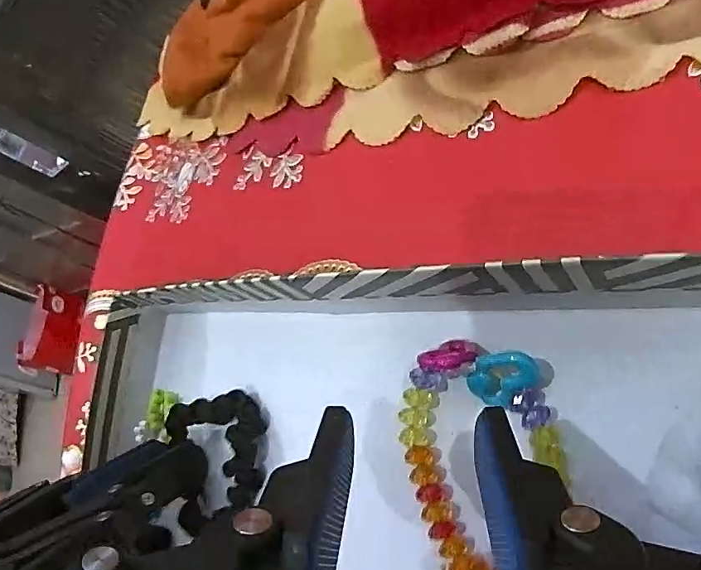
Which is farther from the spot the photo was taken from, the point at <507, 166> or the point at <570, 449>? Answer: the point at <507, 166>
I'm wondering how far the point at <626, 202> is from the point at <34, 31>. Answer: 0.835 meters
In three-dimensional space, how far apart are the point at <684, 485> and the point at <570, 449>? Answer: 0.036 meters
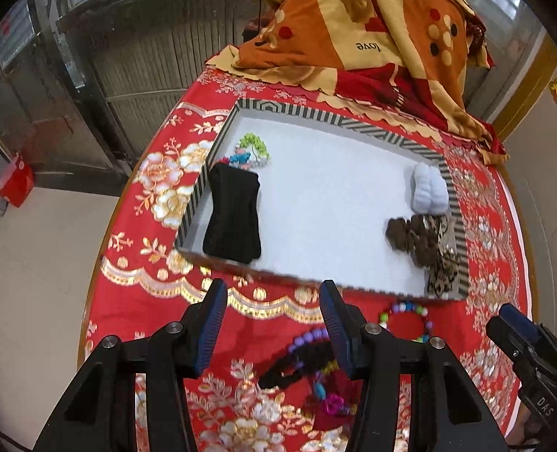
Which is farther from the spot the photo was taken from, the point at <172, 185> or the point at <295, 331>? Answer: the point at <172, 185>
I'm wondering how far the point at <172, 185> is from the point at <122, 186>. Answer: 1.234 meters
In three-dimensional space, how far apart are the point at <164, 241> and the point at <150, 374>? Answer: 0.195 meters
